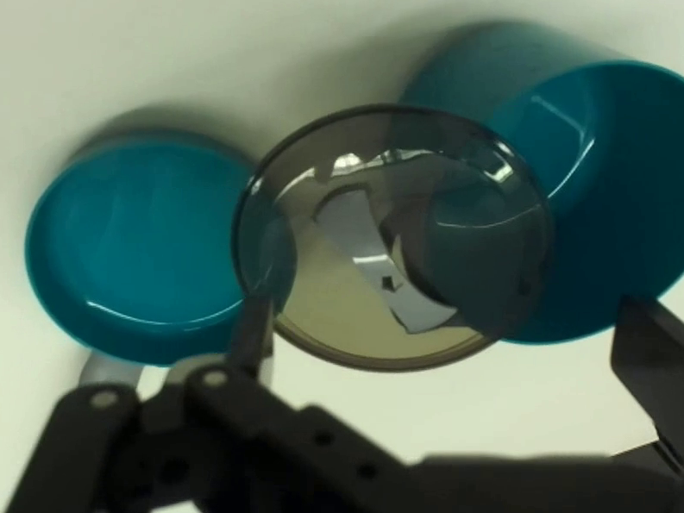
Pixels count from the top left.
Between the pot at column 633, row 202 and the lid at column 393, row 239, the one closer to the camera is the lid.
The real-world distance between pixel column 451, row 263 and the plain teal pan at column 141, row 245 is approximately 151 millimetres.
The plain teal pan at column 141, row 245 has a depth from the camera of 286 millimetres.
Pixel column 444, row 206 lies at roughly 197 millimetres from the camera.
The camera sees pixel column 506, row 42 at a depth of 240 millimetres.
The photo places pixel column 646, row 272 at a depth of 270 millimetres.
